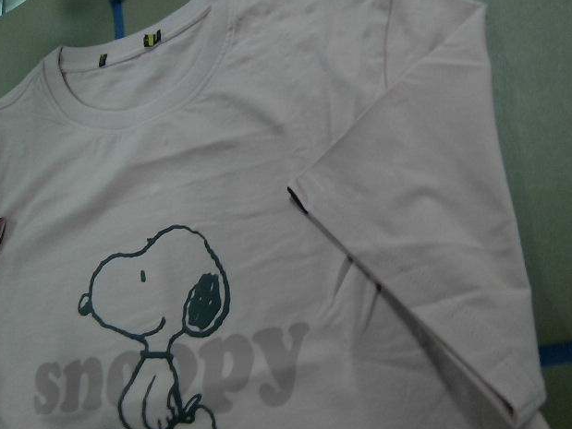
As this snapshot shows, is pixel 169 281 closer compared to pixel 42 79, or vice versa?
pixel 169 281

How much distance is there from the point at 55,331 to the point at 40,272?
5.1cm

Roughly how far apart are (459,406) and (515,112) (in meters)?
0.163

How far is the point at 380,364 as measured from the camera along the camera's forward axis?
0.233 m

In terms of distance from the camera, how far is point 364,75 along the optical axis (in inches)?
10.97

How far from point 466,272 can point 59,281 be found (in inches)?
11.28

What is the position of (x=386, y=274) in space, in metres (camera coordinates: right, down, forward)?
(0.056, 0.033, 0.237)

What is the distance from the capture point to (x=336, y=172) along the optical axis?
0.880 feet

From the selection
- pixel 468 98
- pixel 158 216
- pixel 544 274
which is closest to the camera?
pixel 544 274

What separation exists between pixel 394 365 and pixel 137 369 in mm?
167

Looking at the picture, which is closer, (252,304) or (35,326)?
(252,304)

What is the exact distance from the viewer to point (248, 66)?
1.027ft

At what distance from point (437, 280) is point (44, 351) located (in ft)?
0.919

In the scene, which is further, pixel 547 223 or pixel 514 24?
pixel 514 24

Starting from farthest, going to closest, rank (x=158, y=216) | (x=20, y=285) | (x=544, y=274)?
(x=20, y=285)
(x=158, y=216)
(x=544, y=274)

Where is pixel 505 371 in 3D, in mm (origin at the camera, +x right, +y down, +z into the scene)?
(106, 76, 206)

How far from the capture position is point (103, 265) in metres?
0.315

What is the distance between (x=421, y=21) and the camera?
0.899ft

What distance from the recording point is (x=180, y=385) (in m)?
0.270

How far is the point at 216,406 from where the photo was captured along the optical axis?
0.849 feet

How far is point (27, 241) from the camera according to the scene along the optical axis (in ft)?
1.138

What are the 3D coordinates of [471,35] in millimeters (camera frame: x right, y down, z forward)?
(113, -109, 260)

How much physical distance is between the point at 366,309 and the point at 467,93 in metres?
0.140
